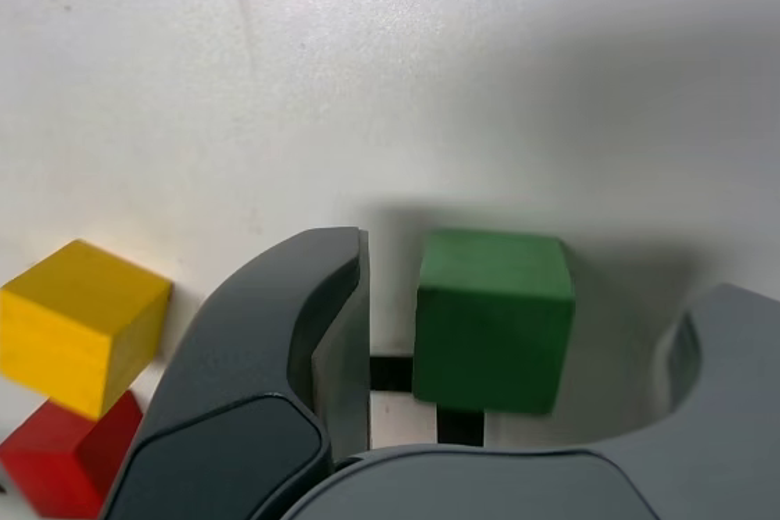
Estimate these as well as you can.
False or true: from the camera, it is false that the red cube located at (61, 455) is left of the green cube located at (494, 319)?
False.
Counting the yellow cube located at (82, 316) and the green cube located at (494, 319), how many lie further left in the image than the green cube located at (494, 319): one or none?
One.
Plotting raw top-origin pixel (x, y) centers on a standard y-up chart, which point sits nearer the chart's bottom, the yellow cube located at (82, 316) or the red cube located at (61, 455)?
The yellow cube.
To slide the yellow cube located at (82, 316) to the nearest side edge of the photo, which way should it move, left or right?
Left.
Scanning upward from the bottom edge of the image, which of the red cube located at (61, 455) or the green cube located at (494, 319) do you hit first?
The red cube.
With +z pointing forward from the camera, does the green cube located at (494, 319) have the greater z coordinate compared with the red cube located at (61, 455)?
No.
